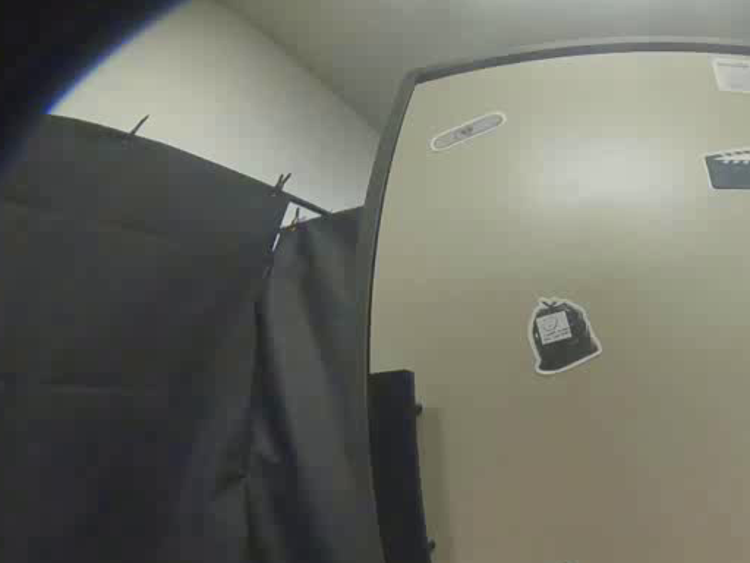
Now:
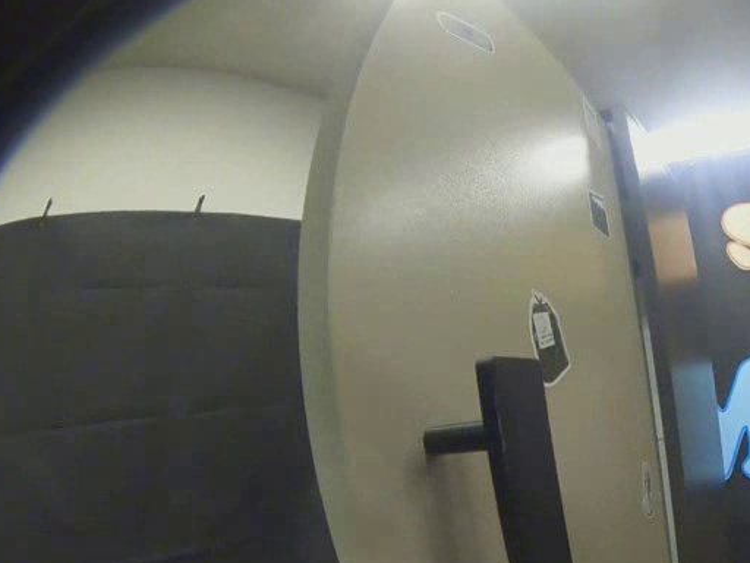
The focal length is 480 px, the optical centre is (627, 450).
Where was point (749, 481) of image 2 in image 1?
hidden
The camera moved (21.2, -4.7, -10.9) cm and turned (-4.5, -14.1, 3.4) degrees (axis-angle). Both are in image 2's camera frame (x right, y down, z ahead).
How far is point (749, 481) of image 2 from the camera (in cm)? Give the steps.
Match in image 1: hidden, so can't triangulate
Depth by eye: about 97.2 cm
